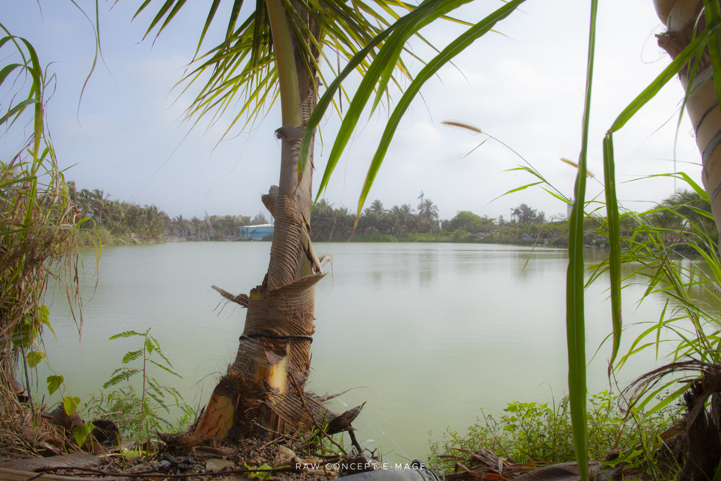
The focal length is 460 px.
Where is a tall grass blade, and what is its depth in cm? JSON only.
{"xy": [612, 239], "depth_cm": 91.3}
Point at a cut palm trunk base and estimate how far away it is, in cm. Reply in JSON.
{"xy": [275, 327], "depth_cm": 218.6}
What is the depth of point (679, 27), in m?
1.25
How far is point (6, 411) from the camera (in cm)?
187.0
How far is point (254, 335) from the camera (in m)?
2.17
